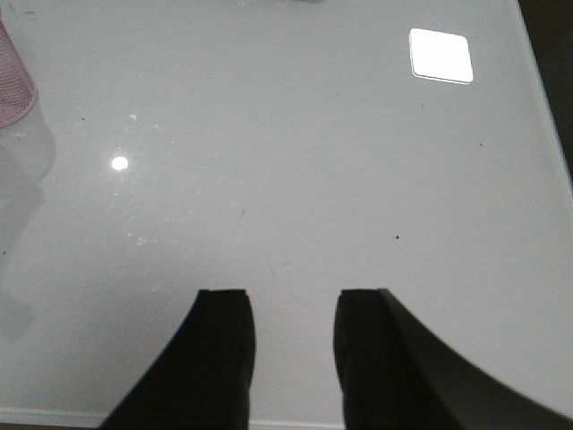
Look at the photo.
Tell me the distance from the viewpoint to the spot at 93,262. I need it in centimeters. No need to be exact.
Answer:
about 37 centimeters
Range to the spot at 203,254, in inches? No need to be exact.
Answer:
about 15 inches
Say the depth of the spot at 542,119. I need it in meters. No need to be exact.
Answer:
about 0.52 meters
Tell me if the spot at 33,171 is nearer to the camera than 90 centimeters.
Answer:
yes
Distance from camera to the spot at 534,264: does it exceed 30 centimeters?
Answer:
yes
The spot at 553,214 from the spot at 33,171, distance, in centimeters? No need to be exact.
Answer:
about 51 centimeters
